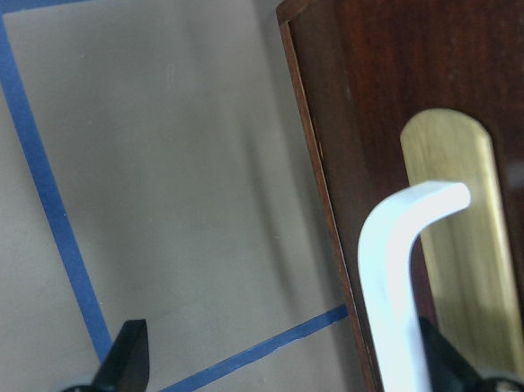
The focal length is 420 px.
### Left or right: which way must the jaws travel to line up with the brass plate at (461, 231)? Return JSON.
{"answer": "right"}

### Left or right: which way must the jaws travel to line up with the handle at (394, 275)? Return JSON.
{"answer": "right"}

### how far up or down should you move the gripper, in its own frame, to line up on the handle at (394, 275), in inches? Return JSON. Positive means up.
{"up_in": 1.3}

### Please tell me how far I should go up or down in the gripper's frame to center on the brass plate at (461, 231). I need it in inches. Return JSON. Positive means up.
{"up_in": 1.7}

